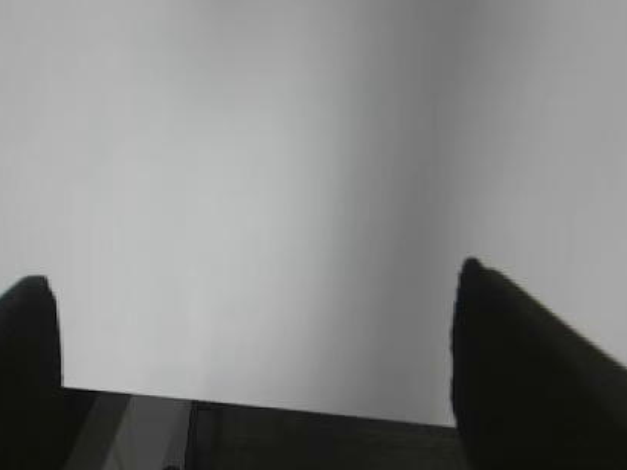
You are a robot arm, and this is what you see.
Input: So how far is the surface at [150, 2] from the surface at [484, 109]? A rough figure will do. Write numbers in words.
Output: fifteen centimetres
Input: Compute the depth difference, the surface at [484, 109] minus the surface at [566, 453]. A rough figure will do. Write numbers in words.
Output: twenty-three centimetres
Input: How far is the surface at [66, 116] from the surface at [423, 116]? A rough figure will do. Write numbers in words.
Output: fifteen centimetres
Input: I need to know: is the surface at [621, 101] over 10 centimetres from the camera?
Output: yes
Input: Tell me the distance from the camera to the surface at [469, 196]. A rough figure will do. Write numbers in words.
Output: thirty-three centimetres
